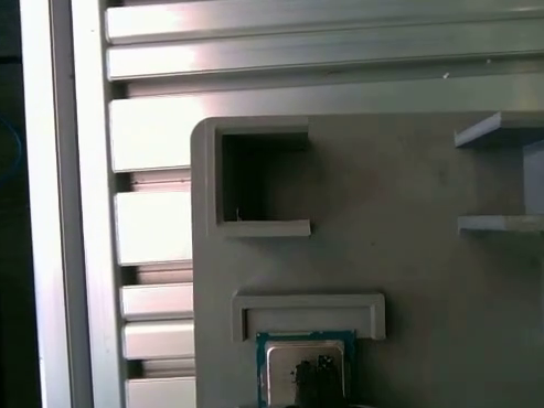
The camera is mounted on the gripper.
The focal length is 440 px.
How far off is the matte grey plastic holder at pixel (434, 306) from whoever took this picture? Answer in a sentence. The distance from the camera to the matte grey plastic holder at pixel (434, 306) is 173 mm.
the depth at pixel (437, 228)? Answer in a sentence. The photo places pixel (437, 228) at a depth of 174 mm.
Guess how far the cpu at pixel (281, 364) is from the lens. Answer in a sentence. The estimated depth of the cpu at pixel (281, 364) from the camera is 161 mm.
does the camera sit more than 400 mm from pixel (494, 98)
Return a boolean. False
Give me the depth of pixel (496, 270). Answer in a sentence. The estimated depth of pixel (496, 270) from the camera is 172 mm.
